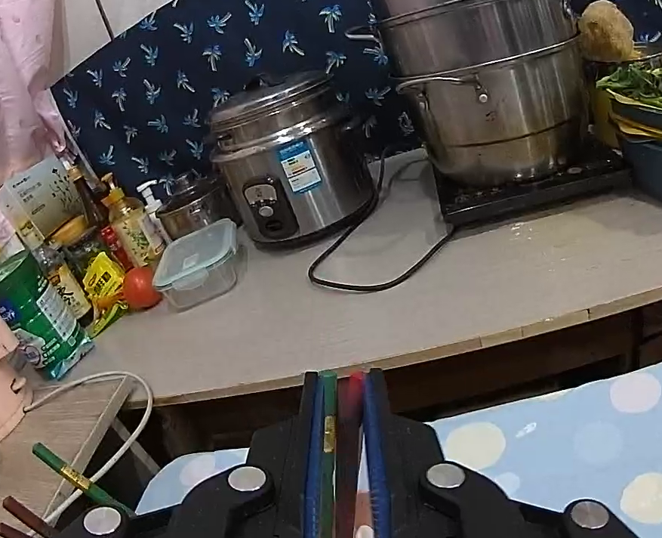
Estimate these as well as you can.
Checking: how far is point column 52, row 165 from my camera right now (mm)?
around 982 millimeters
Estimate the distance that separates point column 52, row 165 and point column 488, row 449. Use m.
around 1.105 meters
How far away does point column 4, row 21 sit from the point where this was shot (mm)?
around 755 millimeters
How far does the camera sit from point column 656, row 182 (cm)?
around 47.6 centimeters
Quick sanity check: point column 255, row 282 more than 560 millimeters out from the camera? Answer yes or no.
yes
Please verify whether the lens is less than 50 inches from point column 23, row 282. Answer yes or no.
yes
